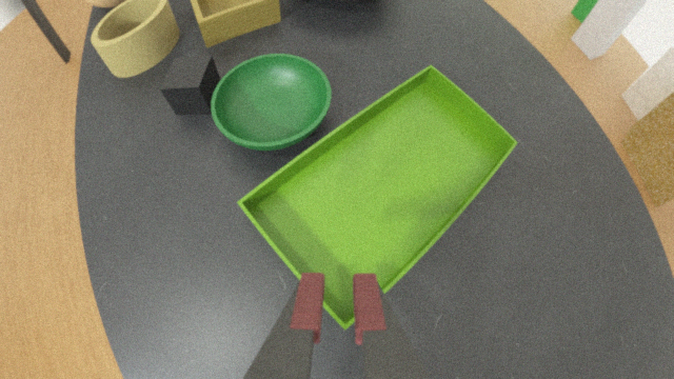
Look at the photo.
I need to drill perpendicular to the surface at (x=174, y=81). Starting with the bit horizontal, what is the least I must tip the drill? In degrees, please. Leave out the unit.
90
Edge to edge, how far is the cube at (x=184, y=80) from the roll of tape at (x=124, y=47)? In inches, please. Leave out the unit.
2.4
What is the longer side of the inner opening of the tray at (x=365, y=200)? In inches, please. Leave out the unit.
7.4
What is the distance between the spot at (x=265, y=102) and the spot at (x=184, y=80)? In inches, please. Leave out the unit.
2.7
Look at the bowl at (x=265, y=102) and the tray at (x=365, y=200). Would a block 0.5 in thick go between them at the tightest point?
no
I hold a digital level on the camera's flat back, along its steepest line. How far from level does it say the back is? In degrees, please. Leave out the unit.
22
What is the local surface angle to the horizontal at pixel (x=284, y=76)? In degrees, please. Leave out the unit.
46
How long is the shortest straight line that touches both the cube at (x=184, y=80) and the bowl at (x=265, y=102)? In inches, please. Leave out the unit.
0.4
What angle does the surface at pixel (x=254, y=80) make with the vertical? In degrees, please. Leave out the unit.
43
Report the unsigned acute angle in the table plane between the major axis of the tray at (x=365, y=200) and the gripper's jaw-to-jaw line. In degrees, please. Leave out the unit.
43
